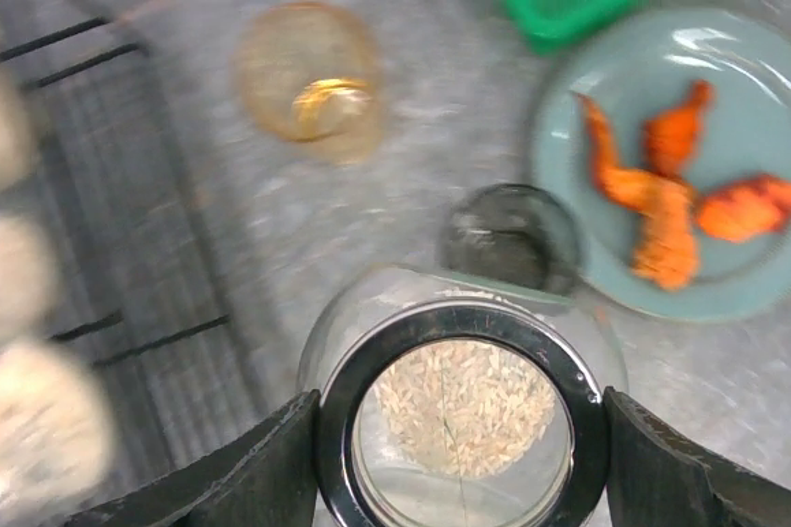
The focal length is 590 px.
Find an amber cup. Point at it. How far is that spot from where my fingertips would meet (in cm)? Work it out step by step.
Where the fingertips would meet: at (463, 405), depth ≈ 14.9 cm
Amber cup: at (309, 82), depth ≈ 42.9 cm
Ahead = object depth − fingertip depth = 42.9 − 14.9 = 28.0 cm
Right of the fingertips ≈ -11.7 cm
Down from the fingertips ≈ -19.9 cm
Straight-line distance = √(ahead² + right² + down²) = √(28.0² + (-11.7)² + (-19.9)²) = 36.3 cm
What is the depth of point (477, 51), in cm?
43.1
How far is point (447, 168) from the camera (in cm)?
43.2
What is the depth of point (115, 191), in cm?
43.9
